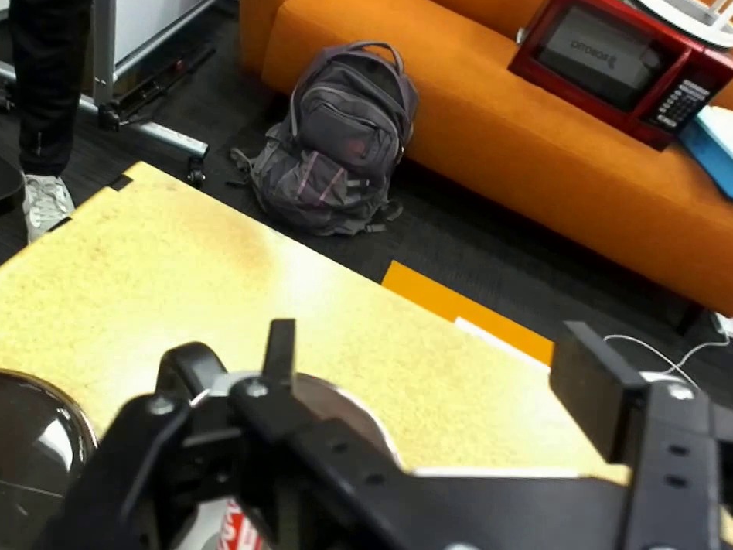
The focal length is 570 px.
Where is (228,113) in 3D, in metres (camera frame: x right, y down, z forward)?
(-0.411, -0.480, 1.660)

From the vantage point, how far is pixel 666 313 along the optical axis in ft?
5.943

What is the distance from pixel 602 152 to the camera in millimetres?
1444

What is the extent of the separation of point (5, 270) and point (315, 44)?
126.2 cm

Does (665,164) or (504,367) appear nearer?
(504,367)

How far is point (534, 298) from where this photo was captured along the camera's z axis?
1633mm

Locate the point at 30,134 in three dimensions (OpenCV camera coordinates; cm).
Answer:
(-67.1, -28.2, 109.0)

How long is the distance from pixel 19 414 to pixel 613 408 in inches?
9.69

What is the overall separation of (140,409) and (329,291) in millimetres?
293

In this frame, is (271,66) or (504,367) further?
(271,66)

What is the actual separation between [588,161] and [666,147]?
0.814 feet

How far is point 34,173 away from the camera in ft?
3.762

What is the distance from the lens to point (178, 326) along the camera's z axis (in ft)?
1.093

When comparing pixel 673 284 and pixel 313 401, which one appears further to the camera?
pixel 673 284

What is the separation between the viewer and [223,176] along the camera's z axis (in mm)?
1468

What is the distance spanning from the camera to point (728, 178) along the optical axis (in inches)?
58.14

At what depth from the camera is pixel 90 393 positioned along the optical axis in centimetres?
28.6
